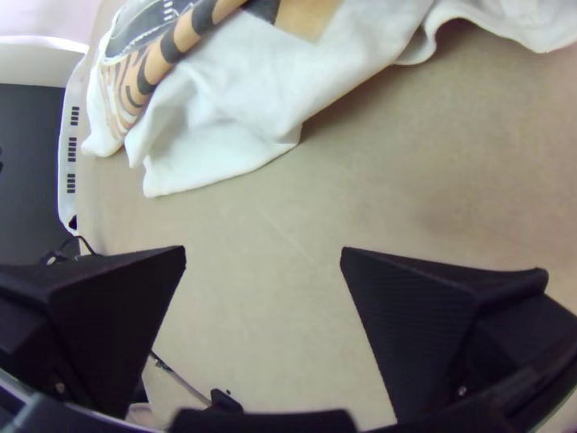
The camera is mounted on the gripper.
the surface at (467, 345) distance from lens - 4.5 cm
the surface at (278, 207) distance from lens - 18.1 cm
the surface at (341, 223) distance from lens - 15.6 cm
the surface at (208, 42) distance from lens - 13.2 cm
